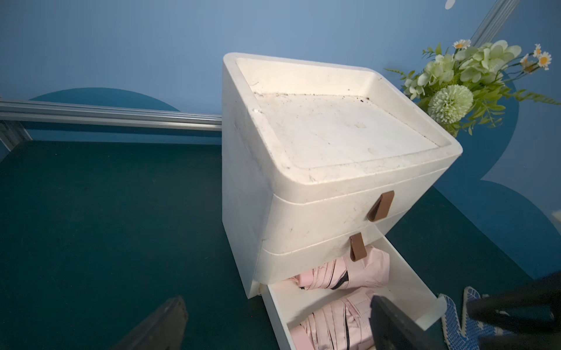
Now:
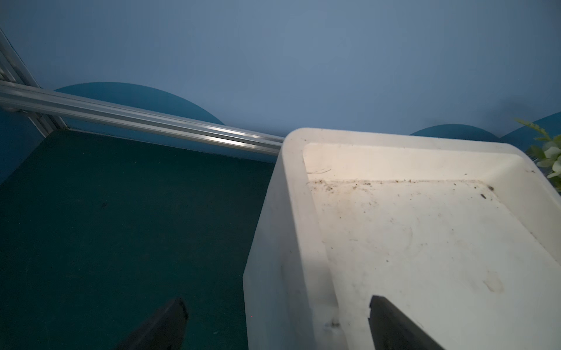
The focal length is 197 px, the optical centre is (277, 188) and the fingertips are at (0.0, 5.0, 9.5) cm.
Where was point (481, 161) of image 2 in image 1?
[353, 77]
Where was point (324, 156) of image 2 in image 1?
[250, 69]
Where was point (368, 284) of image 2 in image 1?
[285, 123]
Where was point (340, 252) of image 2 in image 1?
[268, 114]
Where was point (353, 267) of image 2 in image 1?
[276, 118]
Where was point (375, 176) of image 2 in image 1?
[290, 89]
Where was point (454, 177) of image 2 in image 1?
[343, 93]
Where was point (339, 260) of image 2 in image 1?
[268, 116]
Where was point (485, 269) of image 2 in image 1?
[356, 121]
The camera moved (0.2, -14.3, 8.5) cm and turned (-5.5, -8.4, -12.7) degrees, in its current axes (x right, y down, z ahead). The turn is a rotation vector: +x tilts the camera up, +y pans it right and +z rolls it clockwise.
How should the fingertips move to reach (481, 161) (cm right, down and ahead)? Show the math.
Same point in image 1: (353, 77)
Lens distortion: small, but non-square pixels can throw off triangulation
Depth by eye ≈ 19.0 cm
Right of the camera ≈ 19.8 cm
Down from the camera ≈ -2.5 cm
Offset = (right, down, depth) - fingertips = (19.8, -2.5, 19.0) - (0.0, 5.0, 9.5) = (19.8, -7.5, 9.5) cm
Is that point where the fingertips would close? no
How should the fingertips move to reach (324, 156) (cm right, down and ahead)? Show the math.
Same point in image 1: (250, 69)
Lens distortion: small, but non-square pixels can throw off triangulation
Depth by eye ≈ 15.1 cm
Right of the camera ≈ 3.6 cm
Down from the camera ≈ -2.3 cm
Offset = (right, down, depth) - fingertips = (3.6, -2.3, 15.1) - (0.0, 5.0, 9.5) = (3.6, -7.3, 5.6) cm
Is that point where the fingertips would close? no
